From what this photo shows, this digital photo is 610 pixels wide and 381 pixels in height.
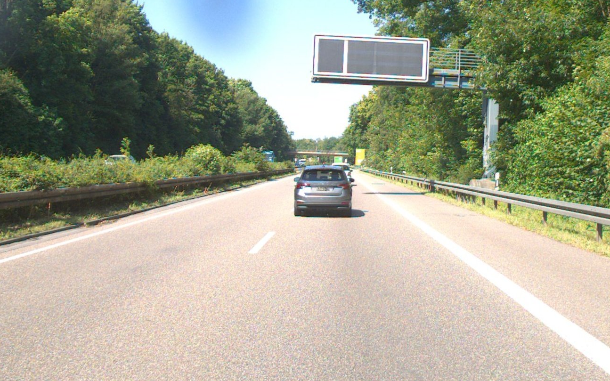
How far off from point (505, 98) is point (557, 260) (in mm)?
20794

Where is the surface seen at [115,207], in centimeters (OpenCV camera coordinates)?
(-558, 46, 2291)

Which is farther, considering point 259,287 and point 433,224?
point 433,224

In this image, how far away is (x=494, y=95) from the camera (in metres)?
31.1

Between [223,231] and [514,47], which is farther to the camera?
[514,47]

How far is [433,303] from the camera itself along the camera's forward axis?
8318 mm

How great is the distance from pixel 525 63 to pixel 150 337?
25.9 metres

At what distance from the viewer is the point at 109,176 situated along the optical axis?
74.0ft

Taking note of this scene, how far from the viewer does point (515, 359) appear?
19.6 feet

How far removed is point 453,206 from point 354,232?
36.4 feet

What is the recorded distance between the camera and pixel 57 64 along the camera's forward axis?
62726 mm

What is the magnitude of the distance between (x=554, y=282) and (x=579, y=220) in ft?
27.6

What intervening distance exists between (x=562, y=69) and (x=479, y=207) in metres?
6.13

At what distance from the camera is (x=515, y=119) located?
30.8 m

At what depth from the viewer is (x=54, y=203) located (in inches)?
762

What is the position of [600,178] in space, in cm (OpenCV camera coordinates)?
(768, -29, 1931)

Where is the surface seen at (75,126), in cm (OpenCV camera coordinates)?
(-1987, -527, 6729)

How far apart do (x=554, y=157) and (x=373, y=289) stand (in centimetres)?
1467

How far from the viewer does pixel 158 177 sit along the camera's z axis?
27634mm

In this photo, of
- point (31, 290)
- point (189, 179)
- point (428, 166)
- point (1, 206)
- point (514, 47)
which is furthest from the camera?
point (428, 166)

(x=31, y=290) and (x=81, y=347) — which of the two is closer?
(x=81, y=347)

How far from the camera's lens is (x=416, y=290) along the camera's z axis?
30.0 feet

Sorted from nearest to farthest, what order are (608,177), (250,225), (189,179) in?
1. (608,177)
2. (250,225)
3. (189,179)
